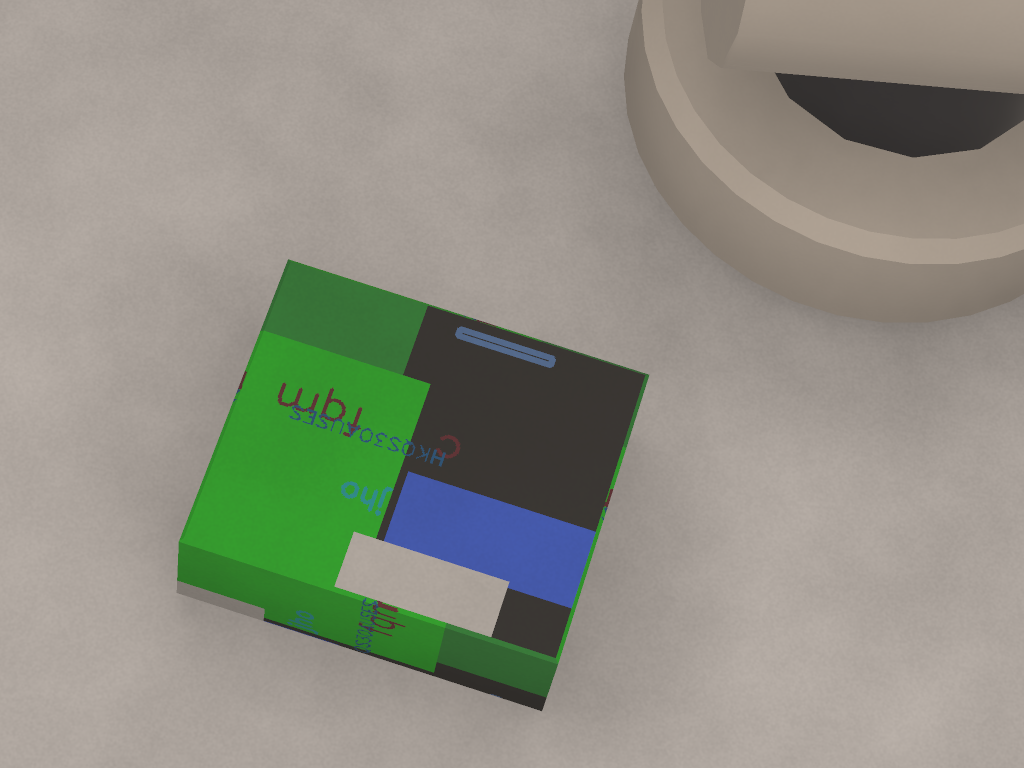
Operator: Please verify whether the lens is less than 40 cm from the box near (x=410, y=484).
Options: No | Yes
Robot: No
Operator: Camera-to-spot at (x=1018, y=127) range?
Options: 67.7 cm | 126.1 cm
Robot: 67.7 cm
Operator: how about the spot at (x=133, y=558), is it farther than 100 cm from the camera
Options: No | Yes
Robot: No
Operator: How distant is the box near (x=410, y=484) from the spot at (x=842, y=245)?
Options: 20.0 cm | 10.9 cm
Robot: 10.9 cm
